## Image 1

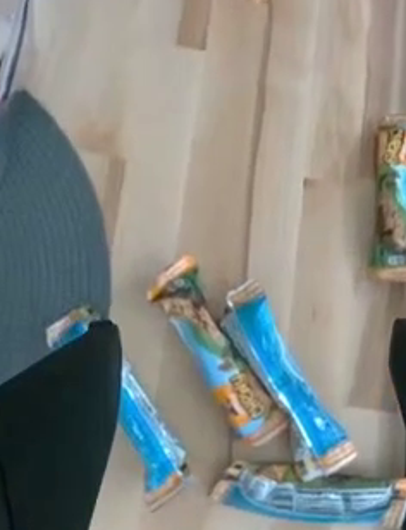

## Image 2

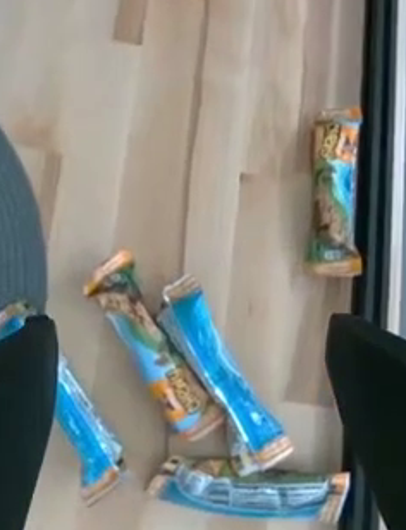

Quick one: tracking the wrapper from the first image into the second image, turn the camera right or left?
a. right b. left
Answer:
b
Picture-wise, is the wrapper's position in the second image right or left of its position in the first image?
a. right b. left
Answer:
b
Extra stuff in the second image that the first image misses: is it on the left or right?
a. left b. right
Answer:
b
